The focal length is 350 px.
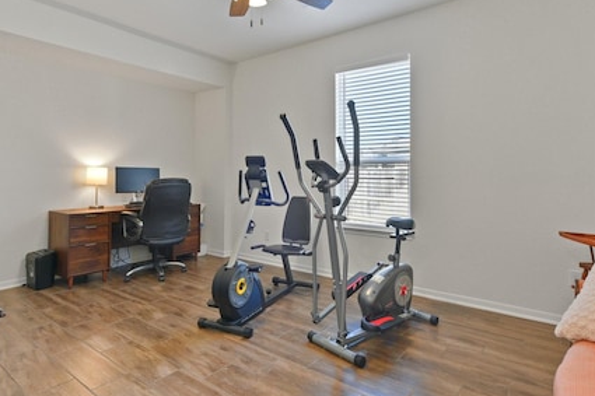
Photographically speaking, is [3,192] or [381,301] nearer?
[381,301]

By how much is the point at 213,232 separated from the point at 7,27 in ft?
10.6

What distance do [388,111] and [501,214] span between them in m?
1.47

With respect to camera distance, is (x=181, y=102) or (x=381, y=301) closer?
(x=381, y=301)

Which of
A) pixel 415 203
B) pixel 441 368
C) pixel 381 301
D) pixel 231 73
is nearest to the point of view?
pixel 441 368

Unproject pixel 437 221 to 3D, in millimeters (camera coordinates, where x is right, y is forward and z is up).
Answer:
(1337, 3235, -216)

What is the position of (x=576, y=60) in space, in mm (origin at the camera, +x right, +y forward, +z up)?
(2134, 2426, 1046)

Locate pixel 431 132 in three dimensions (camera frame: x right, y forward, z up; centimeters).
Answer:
(130, 321, 63)

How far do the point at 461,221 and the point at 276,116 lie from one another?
259cm

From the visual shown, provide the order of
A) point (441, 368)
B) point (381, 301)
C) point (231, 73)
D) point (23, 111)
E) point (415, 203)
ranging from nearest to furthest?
point (441, 368)
point (381, 301)
point (415, 203)
point (23, 111)
point (231, 73)

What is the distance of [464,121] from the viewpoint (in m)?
3.00

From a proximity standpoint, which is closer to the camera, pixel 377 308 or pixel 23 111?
pixel 377 308

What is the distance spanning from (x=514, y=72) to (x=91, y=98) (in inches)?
184

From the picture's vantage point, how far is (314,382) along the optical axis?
210 centimetres

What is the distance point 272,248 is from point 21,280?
9.06ft

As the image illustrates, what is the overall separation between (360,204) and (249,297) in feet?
5.23

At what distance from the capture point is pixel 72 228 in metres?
3.91

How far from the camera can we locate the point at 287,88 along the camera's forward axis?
4356 millimetres

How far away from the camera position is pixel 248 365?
2310 millimetres

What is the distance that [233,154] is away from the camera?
201 inches

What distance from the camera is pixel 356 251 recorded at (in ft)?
12.7

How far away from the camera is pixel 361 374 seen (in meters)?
2.16

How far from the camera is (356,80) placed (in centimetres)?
375
